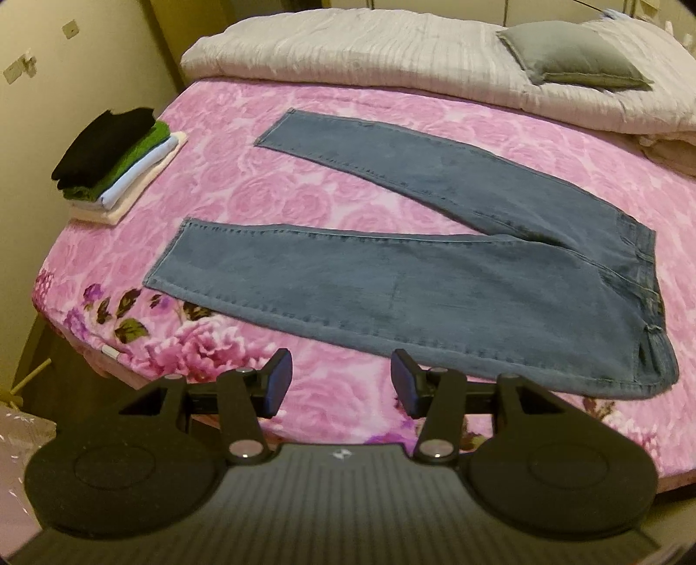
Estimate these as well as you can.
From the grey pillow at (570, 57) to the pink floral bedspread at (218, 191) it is 98 centimeters.
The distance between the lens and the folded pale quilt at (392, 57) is 71 centimeters.
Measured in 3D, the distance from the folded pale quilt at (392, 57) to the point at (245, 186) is 53 centimeters.
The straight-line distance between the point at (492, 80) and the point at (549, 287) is 58 centimeters.
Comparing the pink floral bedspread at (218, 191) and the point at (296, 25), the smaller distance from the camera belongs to the pink floral bedspread at (218, 191).
